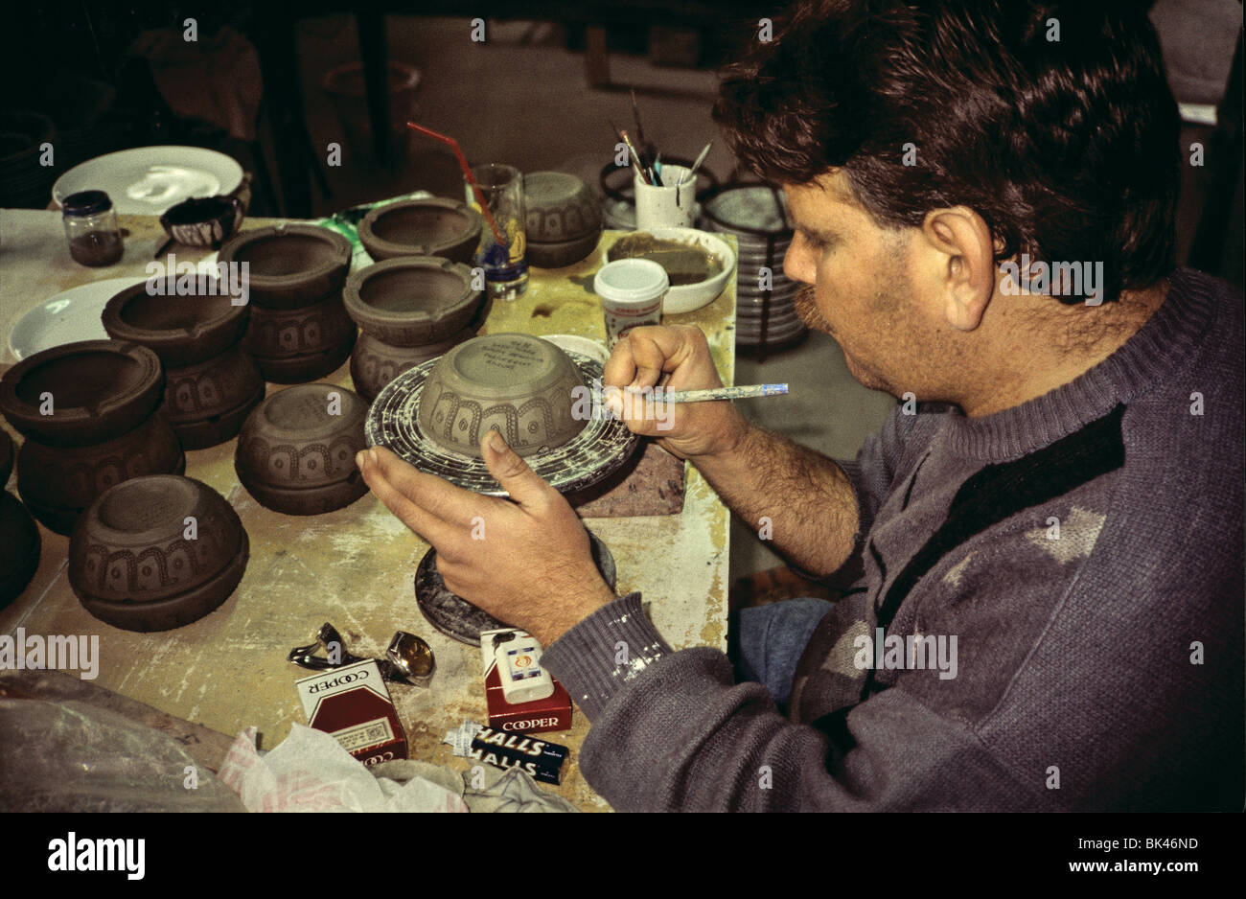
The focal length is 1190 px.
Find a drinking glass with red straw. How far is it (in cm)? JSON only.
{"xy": [466, 175], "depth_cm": 128.3}
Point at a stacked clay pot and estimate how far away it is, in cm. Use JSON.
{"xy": [156, 553], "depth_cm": 90.5}
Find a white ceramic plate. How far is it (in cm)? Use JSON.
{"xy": [152, 178], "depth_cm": 152.9}
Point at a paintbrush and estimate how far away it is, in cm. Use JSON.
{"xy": [713, 392], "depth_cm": 102.5}
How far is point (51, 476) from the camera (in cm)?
98.6
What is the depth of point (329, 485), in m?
1.02
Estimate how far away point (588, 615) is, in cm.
87.5
